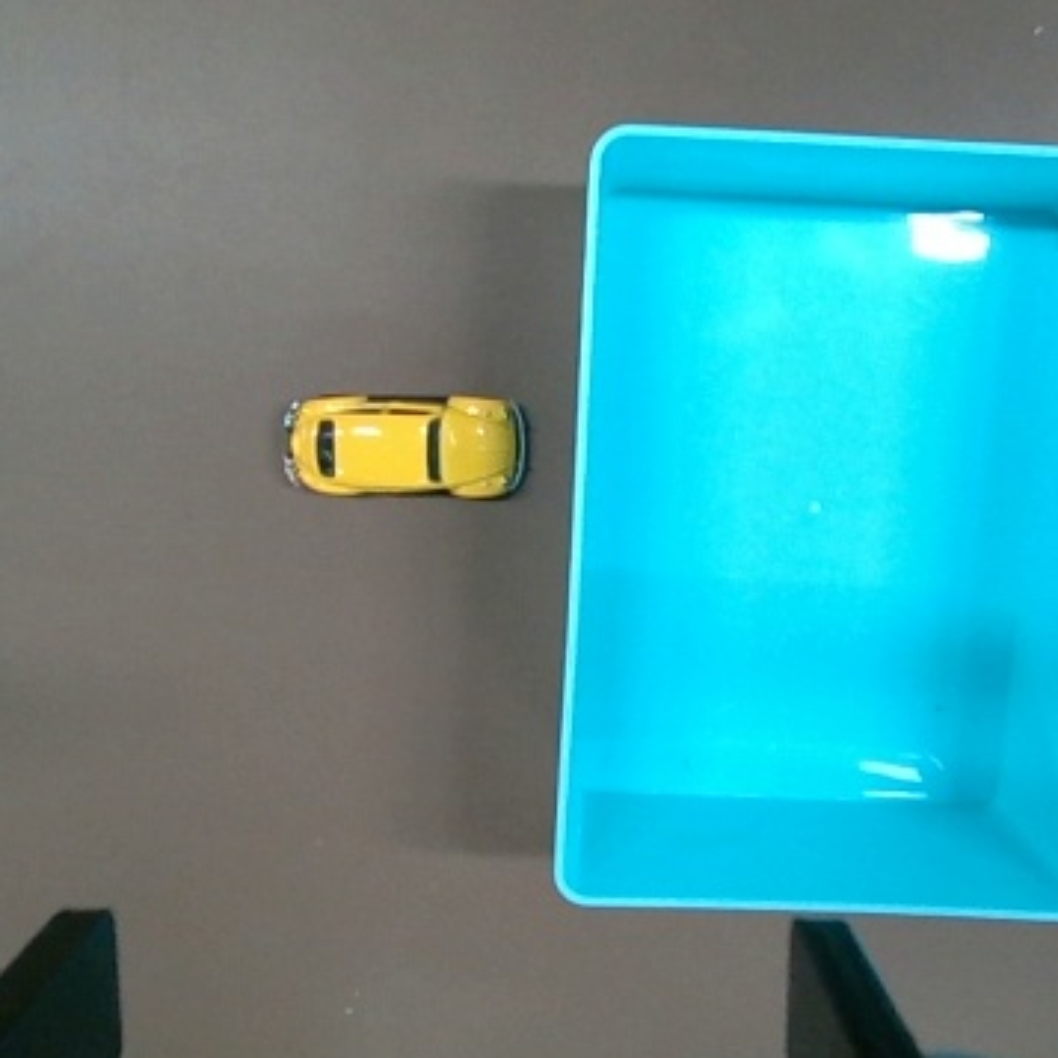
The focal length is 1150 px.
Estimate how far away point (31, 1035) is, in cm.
12.4
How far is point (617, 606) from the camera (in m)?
0.560
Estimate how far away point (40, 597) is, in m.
0.557
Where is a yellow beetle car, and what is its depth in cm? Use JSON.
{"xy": [351, 446], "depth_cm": 50.6}
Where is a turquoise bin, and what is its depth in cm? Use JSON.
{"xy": [878, 366], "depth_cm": 53.8}
